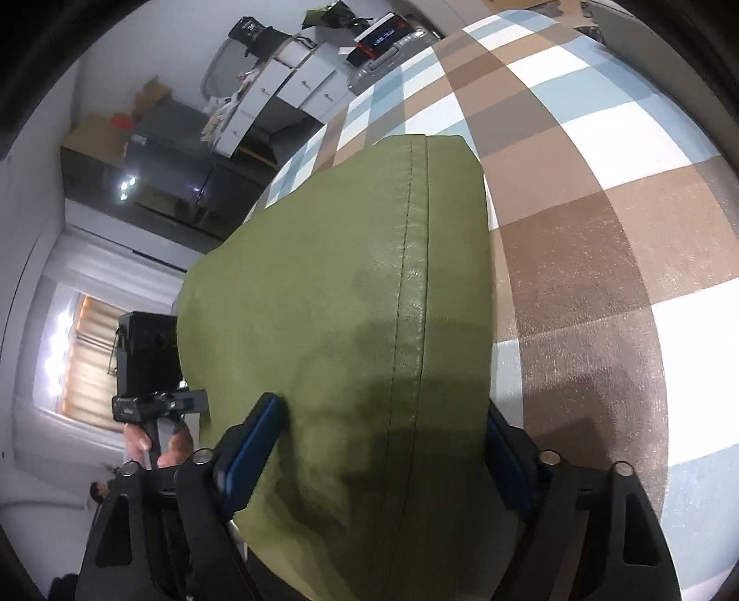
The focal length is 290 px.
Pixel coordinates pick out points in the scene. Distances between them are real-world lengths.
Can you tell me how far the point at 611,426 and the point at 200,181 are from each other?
7.517 feet

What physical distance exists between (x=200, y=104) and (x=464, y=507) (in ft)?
7.84

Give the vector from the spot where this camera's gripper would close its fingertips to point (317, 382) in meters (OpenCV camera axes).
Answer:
(-0.025, -0.012, -0.022)

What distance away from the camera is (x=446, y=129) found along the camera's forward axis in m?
0.19

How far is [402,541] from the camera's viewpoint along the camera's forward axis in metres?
0.08

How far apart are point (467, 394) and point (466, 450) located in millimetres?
20

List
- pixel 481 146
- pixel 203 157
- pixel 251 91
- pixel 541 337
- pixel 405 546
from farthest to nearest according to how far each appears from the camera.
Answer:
pixel 203 157 → pixel 251 91 → pixel 481 146 → pixel 541 337 → pixel 405 546

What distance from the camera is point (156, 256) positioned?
2.22 meters

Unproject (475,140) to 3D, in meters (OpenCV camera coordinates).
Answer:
(0.068, -0.124, 0.163)

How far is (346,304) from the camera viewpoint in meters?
0.11

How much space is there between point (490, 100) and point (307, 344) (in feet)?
0.73

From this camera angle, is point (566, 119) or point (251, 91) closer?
point (566, 119)

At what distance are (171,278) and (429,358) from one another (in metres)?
3.31

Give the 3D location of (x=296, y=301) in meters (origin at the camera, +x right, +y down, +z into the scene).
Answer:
(-0.036, -0.008, 0.123)

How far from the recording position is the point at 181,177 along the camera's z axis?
1513mm

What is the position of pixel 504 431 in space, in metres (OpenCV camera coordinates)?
(0.042, 0.037, 0.083)

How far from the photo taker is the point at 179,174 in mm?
1483

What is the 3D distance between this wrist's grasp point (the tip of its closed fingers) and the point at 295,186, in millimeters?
390

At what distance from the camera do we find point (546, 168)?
0.398 ft

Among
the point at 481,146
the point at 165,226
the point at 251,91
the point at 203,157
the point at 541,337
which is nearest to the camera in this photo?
the point at 541,337

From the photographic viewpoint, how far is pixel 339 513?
9.1 centimetres

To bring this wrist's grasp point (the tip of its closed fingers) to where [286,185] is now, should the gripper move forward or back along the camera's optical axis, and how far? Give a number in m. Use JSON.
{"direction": "forward", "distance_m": 0.319}

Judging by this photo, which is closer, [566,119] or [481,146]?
[566,119]

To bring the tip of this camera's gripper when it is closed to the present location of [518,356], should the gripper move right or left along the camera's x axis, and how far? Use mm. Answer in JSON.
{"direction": "right", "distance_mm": 59}

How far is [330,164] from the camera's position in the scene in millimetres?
331

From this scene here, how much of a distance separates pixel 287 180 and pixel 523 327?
1.574 feet
